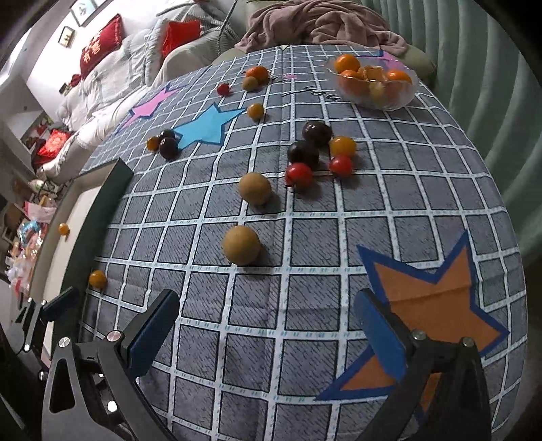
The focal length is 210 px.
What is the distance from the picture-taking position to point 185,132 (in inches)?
10.54

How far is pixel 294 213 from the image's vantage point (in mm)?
159

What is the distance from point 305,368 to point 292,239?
8.9 cm

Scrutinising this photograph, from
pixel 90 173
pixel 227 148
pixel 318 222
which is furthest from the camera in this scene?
pixel 90 173

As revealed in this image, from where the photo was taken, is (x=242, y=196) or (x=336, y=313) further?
(x=242, y=196)

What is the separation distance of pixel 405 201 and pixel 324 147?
3.60 inches

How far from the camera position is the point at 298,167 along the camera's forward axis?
156 mm

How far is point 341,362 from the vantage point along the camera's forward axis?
0.338 ft

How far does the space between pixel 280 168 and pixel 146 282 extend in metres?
0.161

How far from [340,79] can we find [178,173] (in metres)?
0.220

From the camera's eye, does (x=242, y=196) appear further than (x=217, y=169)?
No

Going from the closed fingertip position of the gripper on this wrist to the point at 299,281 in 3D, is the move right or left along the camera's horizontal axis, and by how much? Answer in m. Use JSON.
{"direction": "right", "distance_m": 0.021}

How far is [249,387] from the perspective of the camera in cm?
10.7

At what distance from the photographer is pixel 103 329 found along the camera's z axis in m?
0.150

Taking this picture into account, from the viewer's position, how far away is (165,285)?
0.156 m

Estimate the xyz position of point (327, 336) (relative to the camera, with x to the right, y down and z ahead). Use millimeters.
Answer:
(38, 64, 114)

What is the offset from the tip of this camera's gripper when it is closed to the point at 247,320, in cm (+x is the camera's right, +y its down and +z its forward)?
(-1.3, 2.2, 0.0)

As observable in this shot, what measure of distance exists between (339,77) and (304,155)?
0.422ft

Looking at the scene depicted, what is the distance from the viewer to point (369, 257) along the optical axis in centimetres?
13.0

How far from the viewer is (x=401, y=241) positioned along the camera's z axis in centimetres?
12.8

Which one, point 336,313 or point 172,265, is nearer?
point 336,313

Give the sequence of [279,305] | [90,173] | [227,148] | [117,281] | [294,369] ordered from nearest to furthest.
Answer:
[294,369] < [279,305] < [117,281] < [227,148] < [90,173]

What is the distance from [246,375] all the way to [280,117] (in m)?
0.260

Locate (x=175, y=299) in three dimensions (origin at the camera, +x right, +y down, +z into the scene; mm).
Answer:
(-50, 38, 105)

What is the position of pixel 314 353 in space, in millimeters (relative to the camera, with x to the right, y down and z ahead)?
(30, 75, 110)

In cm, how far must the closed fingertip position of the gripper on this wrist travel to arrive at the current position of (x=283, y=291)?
1.2

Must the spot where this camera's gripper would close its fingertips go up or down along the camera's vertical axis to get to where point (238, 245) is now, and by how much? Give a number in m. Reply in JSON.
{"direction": "up", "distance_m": 0.028}
